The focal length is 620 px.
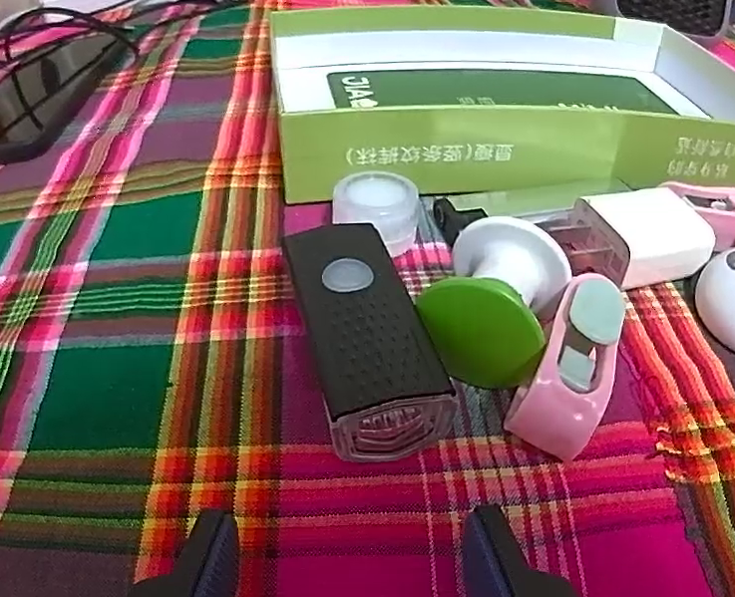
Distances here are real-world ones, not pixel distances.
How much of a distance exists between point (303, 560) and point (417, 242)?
114 mm

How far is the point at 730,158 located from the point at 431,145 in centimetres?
13.3

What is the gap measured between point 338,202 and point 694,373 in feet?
0.386

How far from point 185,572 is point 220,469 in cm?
4.8

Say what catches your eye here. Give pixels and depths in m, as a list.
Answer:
- pink holder (569,363): 0.134 m
- green-and-white knob (485,313): 0.145 m
- black bike light (365,338): 0.137 m
- white charger (649,238): 0.175 m
- phone (21,114): 0.281 m
- open green-and-white box (535,114): 0.202 m

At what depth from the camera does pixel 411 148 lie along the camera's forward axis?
0.206 m

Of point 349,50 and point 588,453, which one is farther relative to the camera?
point 349,50

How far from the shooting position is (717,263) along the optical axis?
17.5 centimetres

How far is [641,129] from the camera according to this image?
21.0 centimetres

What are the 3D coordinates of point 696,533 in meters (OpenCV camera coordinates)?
(0.077, 0.052, 0.120)

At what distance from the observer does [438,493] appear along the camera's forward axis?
130mm

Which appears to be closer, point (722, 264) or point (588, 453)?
point (588, 453)

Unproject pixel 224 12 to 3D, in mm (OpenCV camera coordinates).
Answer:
(-106, -222, 429)

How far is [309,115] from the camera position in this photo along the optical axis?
19.2 centimetres

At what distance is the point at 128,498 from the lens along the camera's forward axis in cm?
12.7

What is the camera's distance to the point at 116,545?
118 mm

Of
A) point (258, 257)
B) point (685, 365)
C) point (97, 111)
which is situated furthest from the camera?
point (97, 111)

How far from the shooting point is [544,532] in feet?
0.400
